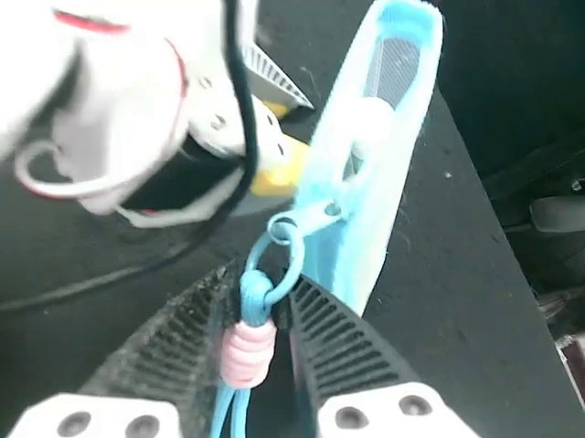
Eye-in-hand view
Depth of the spot at pixel (94, 343) from the viewer? Tell me briefly.
Answer:
23.4 cm.
How much distance separates the camera from the spot at pixel (316, 386)? Tell me briefly.
Answer:
About 8.5 cm.
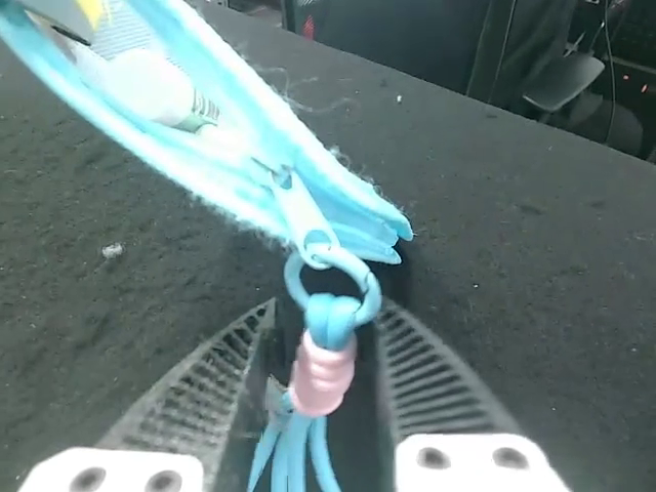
Depth of the spot at pixel (462, 350) from the viewer? Tell me briefly.
Answer:
24.0 cm.
How much distance separates the camera from the spot at pixel (46, 130)? Tell me briefly.
Answer:
About 34.4 cm.
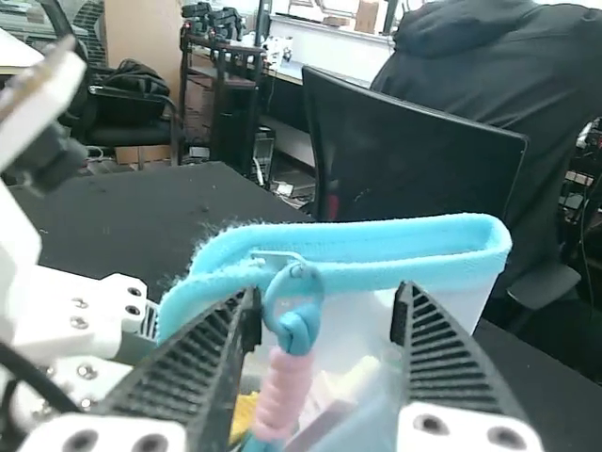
Depth of the spot at pixel (457, 15) from the viewer? Tell me briefly.
Answer:
73.2 cm.
How much distance separates the camera from the spot at pixel (411, 168)? Tell me briefly.
Answer:
About 72.4 cm.
